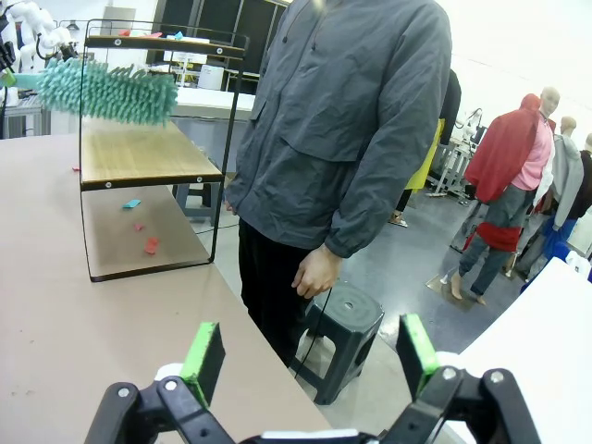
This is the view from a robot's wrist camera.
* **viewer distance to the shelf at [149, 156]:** 47.4 cm
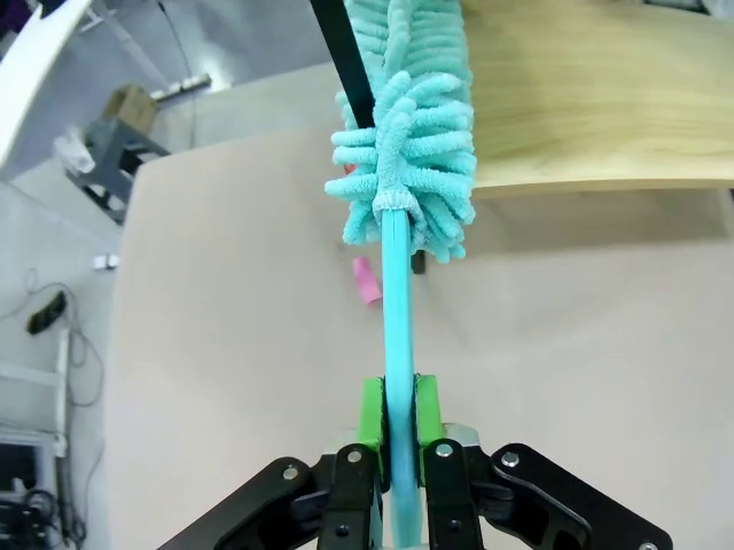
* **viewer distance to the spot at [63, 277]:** 167.4 cm
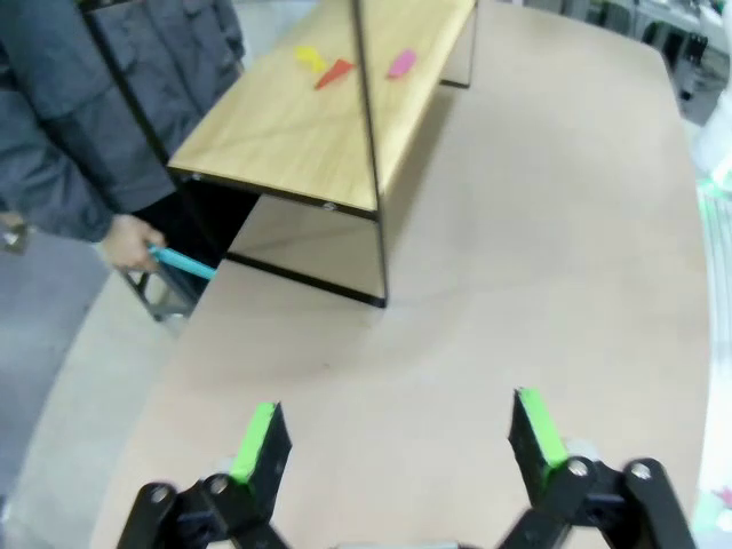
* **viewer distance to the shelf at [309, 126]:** 33.4 cm
